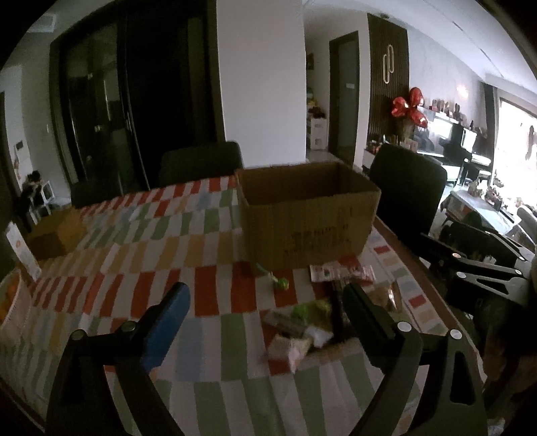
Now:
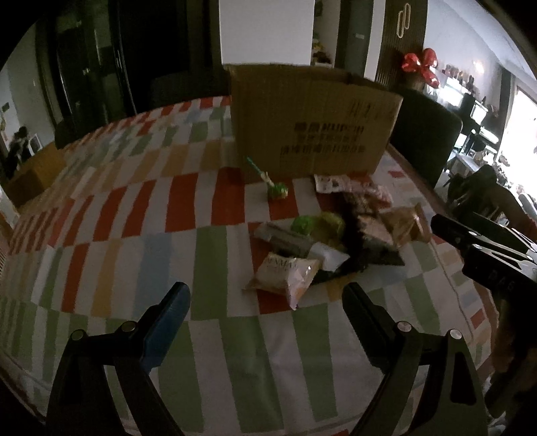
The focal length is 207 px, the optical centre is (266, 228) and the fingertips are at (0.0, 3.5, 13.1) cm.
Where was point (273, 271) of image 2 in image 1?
[278, 348]
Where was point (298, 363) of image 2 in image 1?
[298, 407]
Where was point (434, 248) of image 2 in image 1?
[410, 312]
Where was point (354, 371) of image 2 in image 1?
[341, 410]
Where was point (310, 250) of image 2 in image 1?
[304, 332]
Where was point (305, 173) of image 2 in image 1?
[302, 265]
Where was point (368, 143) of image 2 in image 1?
[352, 235]
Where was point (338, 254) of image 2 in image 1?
[325, 333]
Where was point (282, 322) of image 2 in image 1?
[286, 381]
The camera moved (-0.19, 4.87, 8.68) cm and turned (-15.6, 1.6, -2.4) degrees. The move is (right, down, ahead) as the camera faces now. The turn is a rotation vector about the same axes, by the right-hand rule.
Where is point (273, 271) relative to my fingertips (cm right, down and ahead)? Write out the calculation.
Match in image 1: (278, 348)
Lens distortion: too large to triangulate
Estimated depth ~ 17.7 cm
Right of the camera = (x - centre x) * depth / focal length = (273 - 266) * 17.7 / 207 = 0.6 cm
Down from the camera = (y - centre y) * depth / focal length = (271 - 228) * 17.7 / 207 = 3.7 cm
From the fingertips = (right, down, depth) - fingertips = (0.6, 3.7, 17.7) - (0.0, 3.5, 13.1) = (0.6, 0.2, 4.6) cm
If I closed now, would that point be between the fingertips? no
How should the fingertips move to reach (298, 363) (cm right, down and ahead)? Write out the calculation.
Match in image 1: (298, 407)
Lens distortion: too large to triangulate
Estimated depth ~ 15.2 cm
Right of the camera ~ 2.8 cm
Down from the camera ~ 11.8 cm
From the fingertips = (right, down, depth) - fingertips = (2.8, 11.8, 15.2) - (0.0, 3.5, 13.1) = (2.8, 8.3, 2.1) cm
If I closed now, would that point be between the fingertips? no
